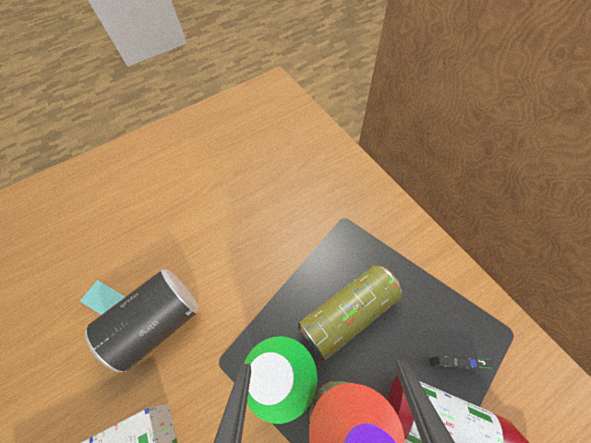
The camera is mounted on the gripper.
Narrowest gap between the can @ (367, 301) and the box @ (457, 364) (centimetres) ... 7.3
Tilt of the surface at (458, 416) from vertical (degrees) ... 67
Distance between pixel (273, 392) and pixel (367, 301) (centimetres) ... 19.5
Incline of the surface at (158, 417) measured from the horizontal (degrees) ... 90
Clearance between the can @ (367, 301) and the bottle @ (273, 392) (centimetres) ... 0.9
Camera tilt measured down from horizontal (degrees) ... 62
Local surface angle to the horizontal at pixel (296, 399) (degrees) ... 65
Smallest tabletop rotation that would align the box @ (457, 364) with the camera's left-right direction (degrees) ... 3
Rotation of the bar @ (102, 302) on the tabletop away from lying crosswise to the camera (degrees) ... 27
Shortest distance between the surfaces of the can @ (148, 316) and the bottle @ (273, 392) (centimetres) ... 10.8
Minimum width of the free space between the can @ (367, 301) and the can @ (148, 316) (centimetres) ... 13.2
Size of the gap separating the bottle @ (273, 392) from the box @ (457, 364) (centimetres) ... 14.3
